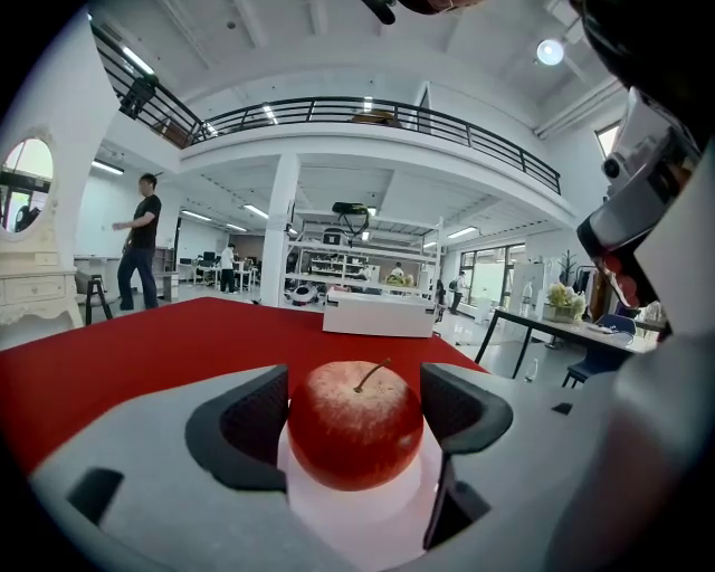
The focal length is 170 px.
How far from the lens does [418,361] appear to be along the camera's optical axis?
0.258m

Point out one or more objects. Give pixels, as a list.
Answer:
- apple [353, 428]

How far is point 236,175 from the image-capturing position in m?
2.627

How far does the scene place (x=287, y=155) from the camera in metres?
1.829

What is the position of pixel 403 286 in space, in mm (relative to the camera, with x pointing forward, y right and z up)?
(2244, 622, -38)

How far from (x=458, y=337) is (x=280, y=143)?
4.535 meters

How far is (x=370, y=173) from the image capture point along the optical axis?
266.5 cm

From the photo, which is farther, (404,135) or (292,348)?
(404,135)

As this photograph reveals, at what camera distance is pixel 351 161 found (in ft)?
6.493

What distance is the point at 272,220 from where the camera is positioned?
6.266 feet

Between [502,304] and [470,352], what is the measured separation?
139.94 inches

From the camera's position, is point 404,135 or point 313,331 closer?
point 313,331

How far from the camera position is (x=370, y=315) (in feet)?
1.133

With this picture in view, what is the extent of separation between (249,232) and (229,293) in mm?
2172

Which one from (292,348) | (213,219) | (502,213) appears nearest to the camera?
(292,348)

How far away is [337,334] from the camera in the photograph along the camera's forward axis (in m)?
0.343

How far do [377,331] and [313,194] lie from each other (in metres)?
4.169

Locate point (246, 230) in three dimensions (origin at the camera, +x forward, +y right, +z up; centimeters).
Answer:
(502.9, -382.9, 182.3)
